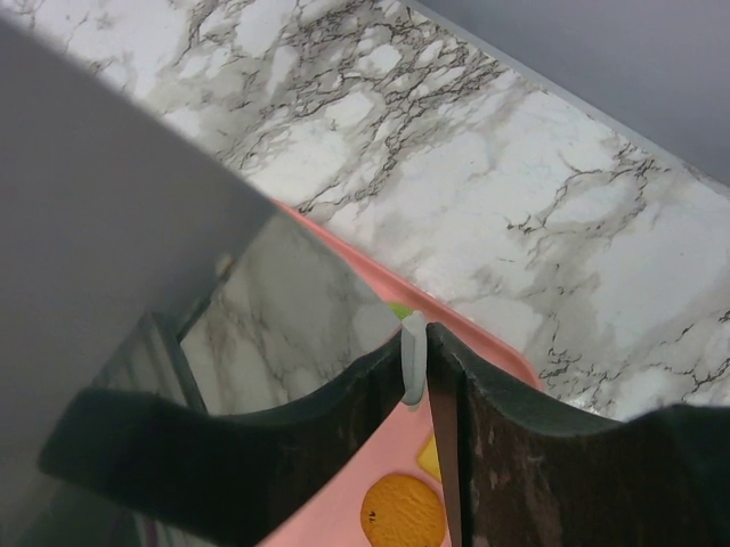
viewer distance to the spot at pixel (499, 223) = 10 inches
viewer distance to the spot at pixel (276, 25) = 13 inches
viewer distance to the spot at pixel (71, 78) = 13 inches
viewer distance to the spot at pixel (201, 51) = 13 inches
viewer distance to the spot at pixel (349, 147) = 11 inches
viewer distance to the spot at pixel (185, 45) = 13 inches
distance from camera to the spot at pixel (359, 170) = 11 inches
